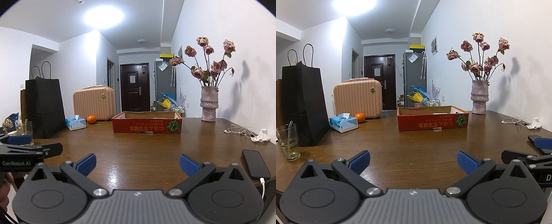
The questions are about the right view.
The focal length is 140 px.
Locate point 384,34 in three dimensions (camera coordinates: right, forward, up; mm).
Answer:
(-1006, 4047, 2639)

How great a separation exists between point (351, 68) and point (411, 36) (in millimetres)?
2018

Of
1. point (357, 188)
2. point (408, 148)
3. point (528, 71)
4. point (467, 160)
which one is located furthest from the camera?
point (528, 71)

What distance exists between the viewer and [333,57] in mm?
2526

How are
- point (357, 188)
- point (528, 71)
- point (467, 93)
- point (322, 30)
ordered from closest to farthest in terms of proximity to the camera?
point (357, 188) < point (528, 71) < point (467, 93) < point (322, 30)

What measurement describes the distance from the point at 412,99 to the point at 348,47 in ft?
7.140

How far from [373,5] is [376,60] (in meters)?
2.663

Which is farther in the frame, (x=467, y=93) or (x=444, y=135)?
(x=467, y=93)

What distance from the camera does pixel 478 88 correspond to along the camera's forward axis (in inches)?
34.04

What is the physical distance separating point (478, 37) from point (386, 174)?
86.7 centimetres

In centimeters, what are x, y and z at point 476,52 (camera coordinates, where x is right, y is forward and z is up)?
(62.8, 119.0, 60.7)

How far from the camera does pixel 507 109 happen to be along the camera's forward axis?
85.0cm

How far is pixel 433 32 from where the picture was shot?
2.496 meters

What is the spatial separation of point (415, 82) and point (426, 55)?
749 millimetres

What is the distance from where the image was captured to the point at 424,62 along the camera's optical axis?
3321 mm

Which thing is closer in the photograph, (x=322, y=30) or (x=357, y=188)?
(x=357, y=188)

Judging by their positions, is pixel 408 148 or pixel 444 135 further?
pixel 444 135

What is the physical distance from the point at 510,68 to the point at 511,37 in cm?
23.8

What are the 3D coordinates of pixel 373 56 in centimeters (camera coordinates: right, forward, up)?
(-152.2, 473.5, 209.3)

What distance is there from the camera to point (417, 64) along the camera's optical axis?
10.921 feet

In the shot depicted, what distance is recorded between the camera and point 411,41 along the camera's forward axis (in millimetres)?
3788

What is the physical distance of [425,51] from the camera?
10.879 feet

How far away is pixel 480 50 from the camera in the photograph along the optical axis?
43.68 inches
